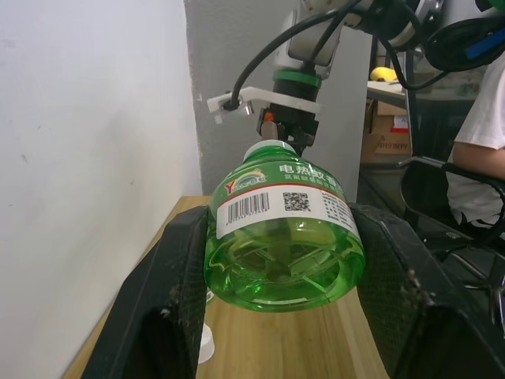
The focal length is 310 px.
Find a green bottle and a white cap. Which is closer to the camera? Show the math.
Green bottle: pixel (258, 260), depth ≈ 7.6 cm
White cap: pixel (271, 142), depth ≈ 12.0 cm
Comparison: 7.6 < 12.0
Answer: green bottle
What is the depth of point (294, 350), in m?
0.266
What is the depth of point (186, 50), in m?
0.592
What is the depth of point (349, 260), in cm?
7.7
